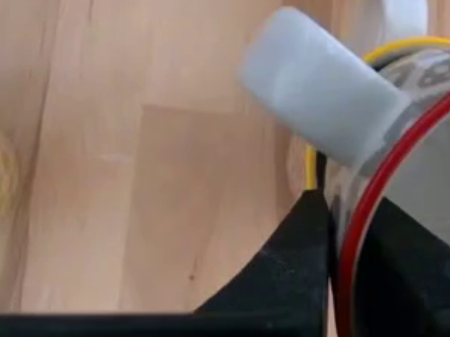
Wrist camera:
Want the handle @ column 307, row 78 closer to the image centre? Push it from which side, right or left?
Right

In photo terms, if a rope tied to the handle is pulled rightwards, does the handle move toward the centre or away from the centre?
Away from the centre

